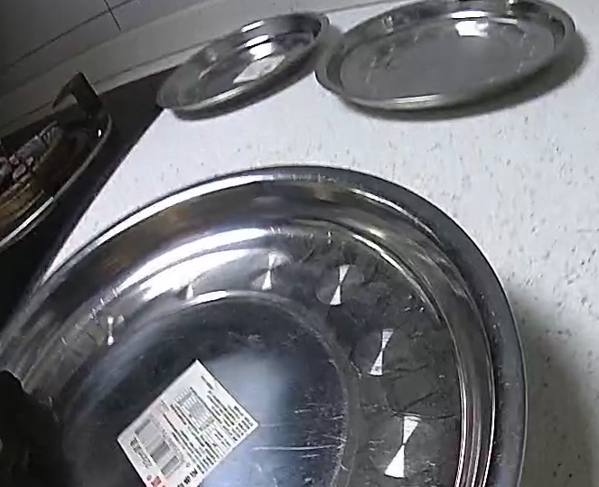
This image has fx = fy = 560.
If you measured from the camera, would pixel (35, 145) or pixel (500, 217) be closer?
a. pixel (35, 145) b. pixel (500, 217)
b
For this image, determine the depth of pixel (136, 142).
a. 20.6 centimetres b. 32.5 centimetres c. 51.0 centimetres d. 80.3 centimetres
c
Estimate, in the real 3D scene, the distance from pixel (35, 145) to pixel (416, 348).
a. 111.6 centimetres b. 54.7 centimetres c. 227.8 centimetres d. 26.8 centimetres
b
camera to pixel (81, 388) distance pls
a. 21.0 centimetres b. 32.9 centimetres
a
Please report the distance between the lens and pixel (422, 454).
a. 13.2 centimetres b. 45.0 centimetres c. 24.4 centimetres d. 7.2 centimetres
a
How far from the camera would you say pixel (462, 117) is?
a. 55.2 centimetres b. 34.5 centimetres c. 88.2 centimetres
b
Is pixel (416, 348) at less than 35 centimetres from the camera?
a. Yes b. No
a
